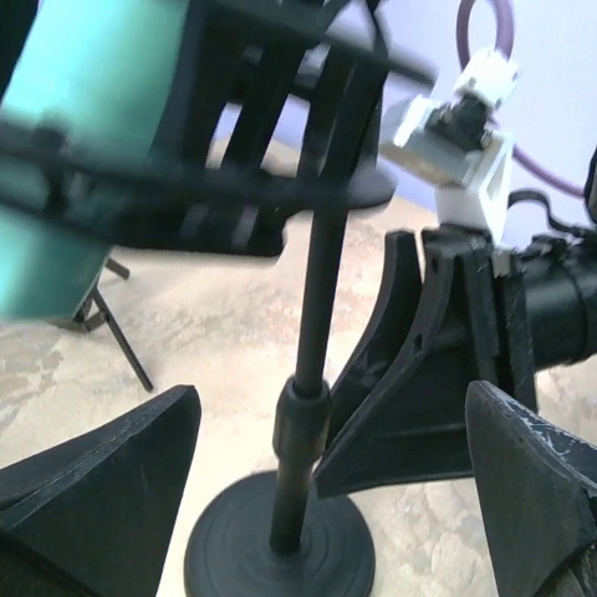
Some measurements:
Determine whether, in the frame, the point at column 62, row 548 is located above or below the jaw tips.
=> below
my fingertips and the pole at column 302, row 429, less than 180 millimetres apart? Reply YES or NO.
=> YES
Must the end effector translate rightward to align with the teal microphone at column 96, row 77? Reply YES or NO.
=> NO
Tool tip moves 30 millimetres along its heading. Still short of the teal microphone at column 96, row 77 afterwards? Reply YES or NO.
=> NO
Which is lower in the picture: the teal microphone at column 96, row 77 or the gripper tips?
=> the gripper tips
